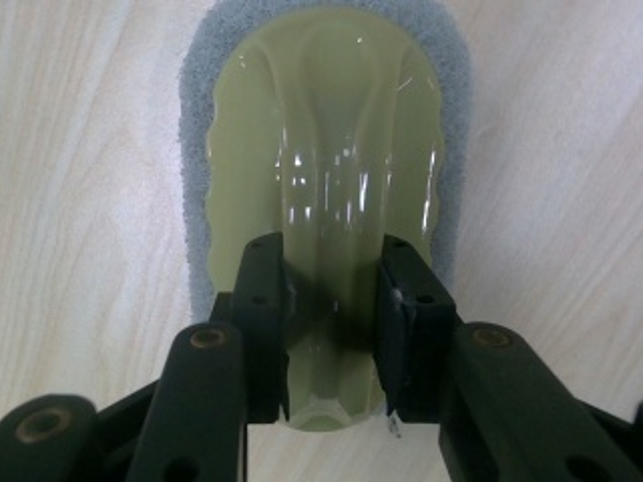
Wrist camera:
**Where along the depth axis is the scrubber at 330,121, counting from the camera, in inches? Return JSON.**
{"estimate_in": 3.5}

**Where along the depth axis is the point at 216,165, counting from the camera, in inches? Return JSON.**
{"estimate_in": 4.4}

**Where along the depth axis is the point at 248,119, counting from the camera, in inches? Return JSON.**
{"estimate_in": 3.9}

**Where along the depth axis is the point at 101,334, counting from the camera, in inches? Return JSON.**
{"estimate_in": 6.1}

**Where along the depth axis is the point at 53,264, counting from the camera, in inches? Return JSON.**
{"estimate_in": 5.7}

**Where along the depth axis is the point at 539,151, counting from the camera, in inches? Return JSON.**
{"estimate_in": 5.8}

